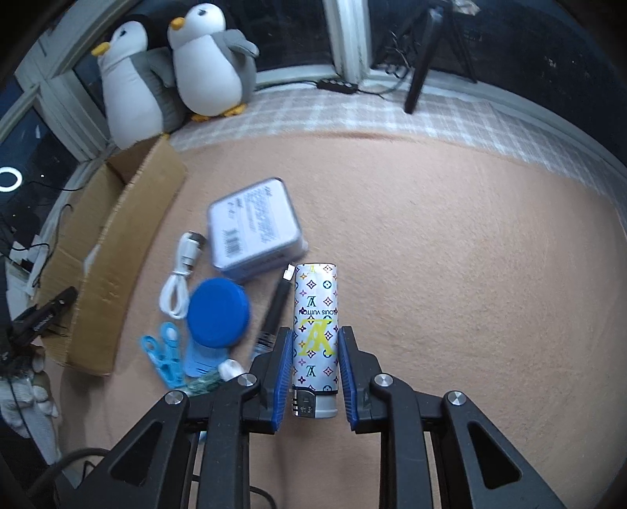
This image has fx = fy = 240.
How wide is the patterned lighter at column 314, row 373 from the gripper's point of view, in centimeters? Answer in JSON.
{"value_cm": 2.0}

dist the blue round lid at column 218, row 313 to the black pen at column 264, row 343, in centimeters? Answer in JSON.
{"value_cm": 3.7}

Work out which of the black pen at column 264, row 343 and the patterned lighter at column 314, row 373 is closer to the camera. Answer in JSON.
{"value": "patterned lighter"}

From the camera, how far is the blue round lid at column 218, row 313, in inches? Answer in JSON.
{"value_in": 6.0}

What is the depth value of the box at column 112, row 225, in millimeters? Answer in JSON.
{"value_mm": 156}

